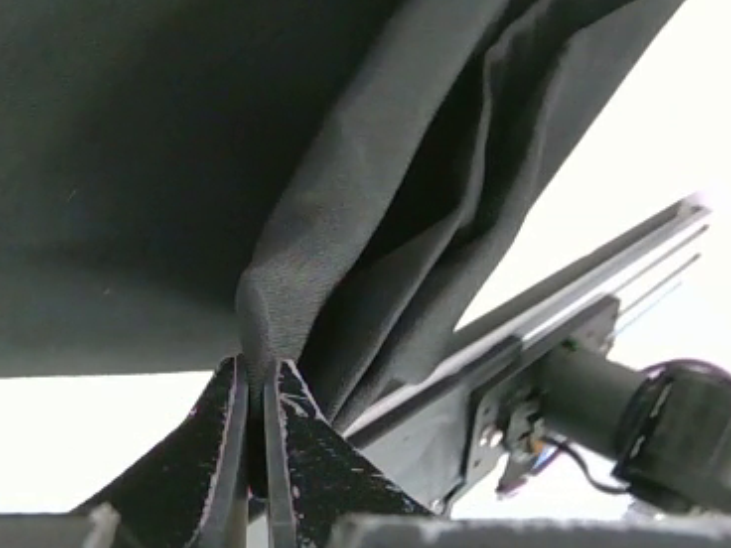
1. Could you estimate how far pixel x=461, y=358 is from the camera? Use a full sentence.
Pixel x=461, y=358 is at a depth of 45.8cm.
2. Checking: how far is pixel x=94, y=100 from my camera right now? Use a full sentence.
The estimated depth of pixel x=94, y=100 from the camera is 20.2cm.
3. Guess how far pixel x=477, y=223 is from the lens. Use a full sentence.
The picture puts pixel x=477, y=223 at a depth of 36.5cm.
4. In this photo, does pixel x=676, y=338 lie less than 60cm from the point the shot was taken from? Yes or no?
No
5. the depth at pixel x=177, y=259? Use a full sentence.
From the viewpoint of this photo, pixel x=177, y=259 is 24.3cm away.
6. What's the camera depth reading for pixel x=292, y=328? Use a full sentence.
The camera is separated from pixel x=292, y=328 by 18.6cm.
